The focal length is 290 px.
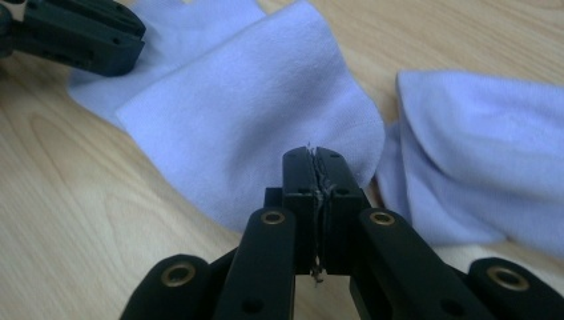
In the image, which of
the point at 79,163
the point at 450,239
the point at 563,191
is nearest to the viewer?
the point at 563,191

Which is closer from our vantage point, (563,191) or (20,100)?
(563,191)

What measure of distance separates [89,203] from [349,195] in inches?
4.41

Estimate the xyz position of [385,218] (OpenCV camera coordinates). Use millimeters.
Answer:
(25, 14, 71)

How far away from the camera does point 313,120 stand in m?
0.099

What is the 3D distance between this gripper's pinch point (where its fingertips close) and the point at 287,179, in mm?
33

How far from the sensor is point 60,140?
5.26 inches

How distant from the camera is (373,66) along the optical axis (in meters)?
0.141

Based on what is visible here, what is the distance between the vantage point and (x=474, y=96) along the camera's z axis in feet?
0.372

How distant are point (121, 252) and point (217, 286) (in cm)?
7.7

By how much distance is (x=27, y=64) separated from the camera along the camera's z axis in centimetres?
14.8

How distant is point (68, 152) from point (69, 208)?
0.026m

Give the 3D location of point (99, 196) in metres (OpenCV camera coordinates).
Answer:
(-0.079, 0.016, 0.124)

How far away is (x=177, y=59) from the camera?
0.467ft

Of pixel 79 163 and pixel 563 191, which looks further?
pixel 79 163

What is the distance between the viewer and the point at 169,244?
0.117 m

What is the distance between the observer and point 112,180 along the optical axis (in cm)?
12.7

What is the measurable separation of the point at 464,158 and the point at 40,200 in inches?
6.65

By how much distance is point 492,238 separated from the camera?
0.353 ft

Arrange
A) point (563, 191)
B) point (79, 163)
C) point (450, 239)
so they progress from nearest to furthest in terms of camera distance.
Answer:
point (563, 191)
point (450, 239)
point (79, 163)

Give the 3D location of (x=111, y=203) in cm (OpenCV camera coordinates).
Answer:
(-7.3, 1.9, 12.3)

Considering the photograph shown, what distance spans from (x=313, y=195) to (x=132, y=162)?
0.093 metres

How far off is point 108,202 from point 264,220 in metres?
0.089

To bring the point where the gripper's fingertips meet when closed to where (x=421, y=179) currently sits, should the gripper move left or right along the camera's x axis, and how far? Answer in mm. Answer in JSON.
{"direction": "right", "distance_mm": 45}

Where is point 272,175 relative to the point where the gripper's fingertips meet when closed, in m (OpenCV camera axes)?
(-0.012, -0.001, -0.014)

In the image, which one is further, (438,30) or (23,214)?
(438,30)

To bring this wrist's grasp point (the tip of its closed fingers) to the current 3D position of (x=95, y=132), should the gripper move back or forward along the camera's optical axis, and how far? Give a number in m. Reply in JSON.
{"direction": "forward", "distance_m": 0.022}
